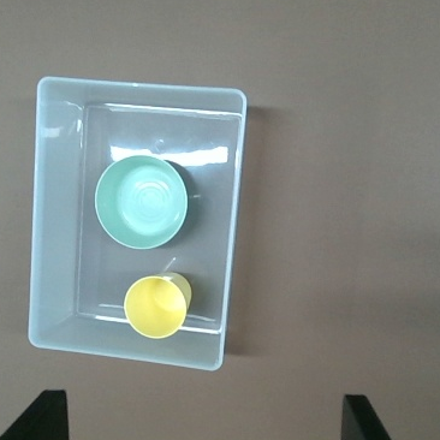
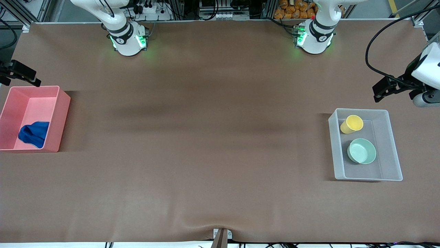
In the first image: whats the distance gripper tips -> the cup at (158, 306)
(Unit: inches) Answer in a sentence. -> The distance separating the cup at (158, 306) from the fingertips is 16.7 in.
